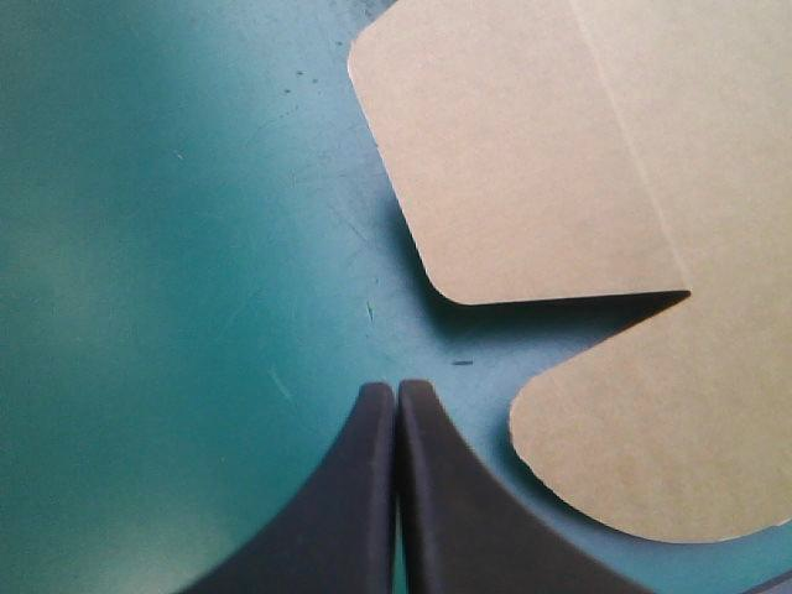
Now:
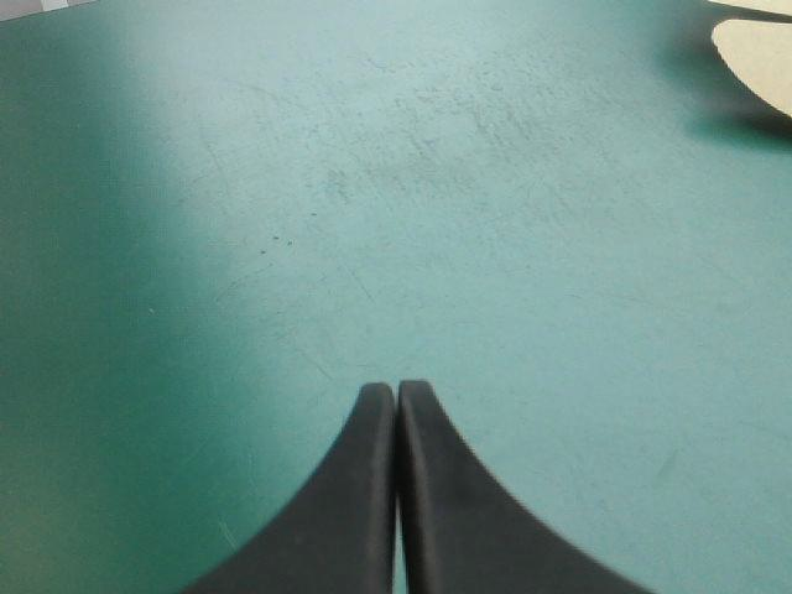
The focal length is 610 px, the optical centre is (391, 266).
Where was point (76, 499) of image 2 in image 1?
[141, 345]
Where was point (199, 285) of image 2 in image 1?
[225, 129]
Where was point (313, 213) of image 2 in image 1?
[339, 42]
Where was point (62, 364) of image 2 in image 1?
[103, 213]
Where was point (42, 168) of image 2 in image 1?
out of view
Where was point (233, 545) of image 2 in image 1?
[284, 390]
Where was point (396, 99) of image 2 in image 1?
out of view
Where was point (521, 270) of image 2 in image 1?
hidden
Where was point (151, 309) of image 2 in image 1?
[180, 156]
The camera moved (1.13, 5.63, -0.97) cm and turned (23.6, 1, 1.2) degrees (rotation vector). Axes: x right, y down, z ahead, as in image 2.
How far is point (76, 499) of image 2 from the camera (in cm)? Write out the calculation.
In image 1: (141, 345)
Lens distortion: small
Without the rotation = (141, 345) rotated by (-23.6, -1, -1.2) degrees = (92, 641)
Parallax in y = 641 - 499 = 142 px
Pixels from centre = 641 - 266 = 375 px
Depth = (focal length * move down - pixels from centre * move ahead) / parallax = (610 * 5.63 - 375 * (-0.97)) / 142 = (3434.3 - (-363.75)) / 142 = 3798.05 / 142 = 26.7 cm
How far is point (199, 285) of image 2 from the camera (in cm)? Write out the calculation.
In image 1: (225, 129)
Lens distortion: small
Without the rotation = (225, 129) rotated by (-23.6, -1, -1.2) degrees = (214, 388)
Parallax in y = 388 - 285 = 103 px
Pixels from centre = 388 - 266 = 122 px
Depth = (focal length * move down - pixels from centre * move ahead) / parallax = (610 * 5.63 - 122 * (-0.97)) / 103 = (3434.3 - (-118.34)) / 103 = 3552.64 / 103 = 34.5 cm
